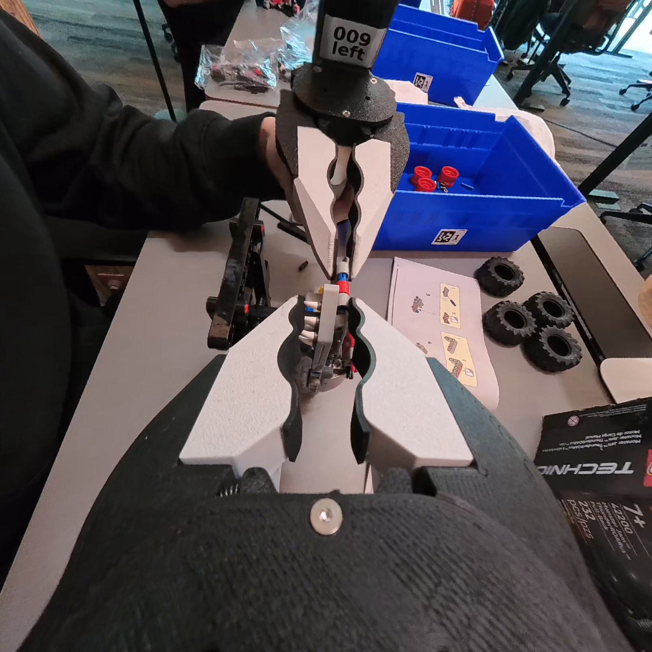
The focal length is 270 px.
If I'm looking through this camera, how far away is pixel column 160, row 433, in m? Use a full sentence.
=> The estimated depth of pixel column 160, row 433 from the camera is 0.068 metres.
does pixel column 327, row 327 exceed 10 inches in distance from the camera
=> no
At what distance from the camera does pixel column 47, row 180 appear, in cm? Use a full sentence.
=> From the lens, pixel column 47, row 180 is about 27.8 centimetres away.
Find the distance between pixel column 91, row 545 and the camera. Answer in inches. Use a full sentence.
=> Measured from the camera, pixel column 91, row 545 is 1.9 inches away.
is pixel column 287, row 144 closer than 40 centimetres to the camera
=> yes
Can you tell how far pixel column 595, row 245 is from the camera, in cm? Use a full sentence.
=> The depth of pixel column 595, row 245 is 47.5 centimetres.
